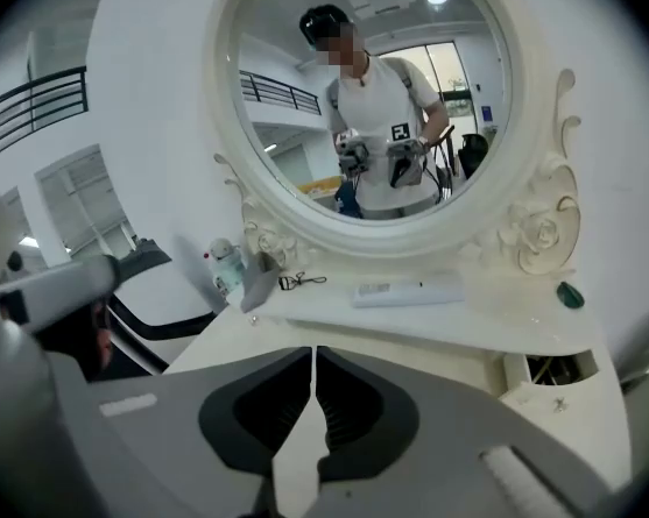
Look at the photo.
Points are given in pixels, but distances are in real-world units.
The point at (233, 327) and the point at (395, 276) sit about 43.8 cm from each other.
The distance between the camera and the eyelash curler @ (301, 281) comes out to 38.2 cm.
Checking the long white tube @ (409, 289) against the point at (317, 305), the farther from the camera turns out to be the point at (317, 305).
